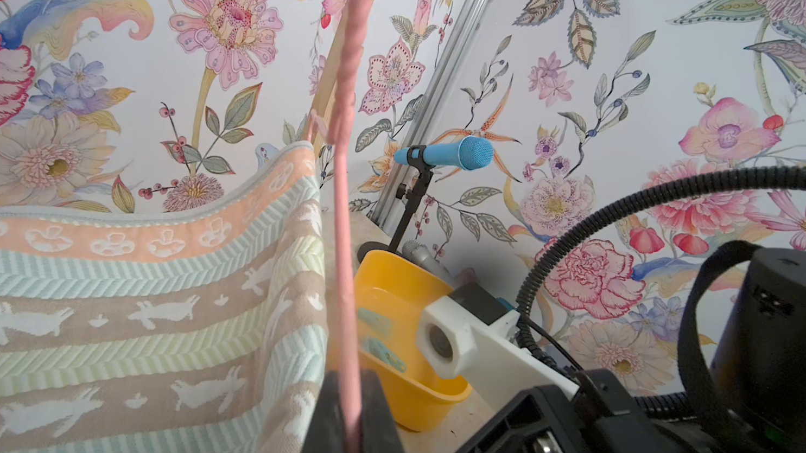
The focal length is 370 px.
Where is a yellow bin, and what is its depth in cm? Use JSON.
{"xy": [396, 288], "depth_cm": 60.8}
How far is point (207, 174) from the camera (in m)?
0.574
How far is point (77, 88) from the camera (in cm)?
41.8
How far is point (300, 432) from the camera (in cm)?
14.9
